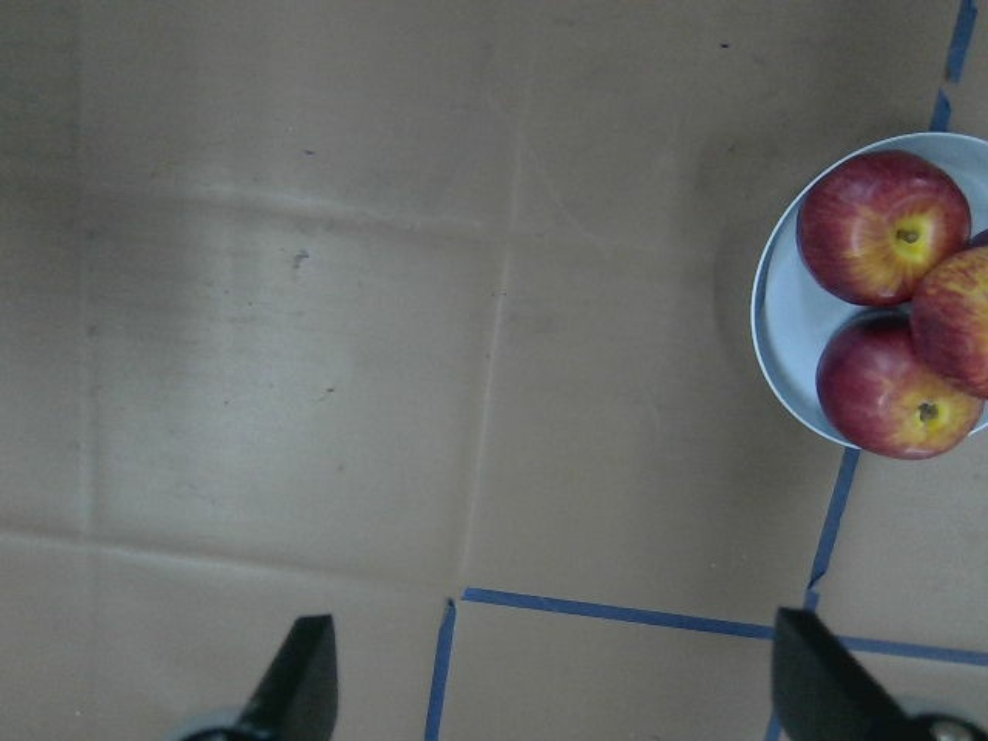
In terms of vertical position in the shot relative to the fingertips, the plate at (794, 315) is further up.
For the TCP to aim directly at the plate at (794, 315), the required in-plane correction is 16 centimetres to the right and 7 centimetres up.
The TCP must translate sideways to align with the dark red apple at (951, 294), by 20 centimetres to the right.
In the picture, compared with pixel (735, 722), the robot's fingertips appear higher.
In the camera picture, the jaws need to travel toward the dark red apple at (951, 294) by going up.
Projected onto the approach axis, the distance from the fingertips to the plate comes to 26 centimetres.
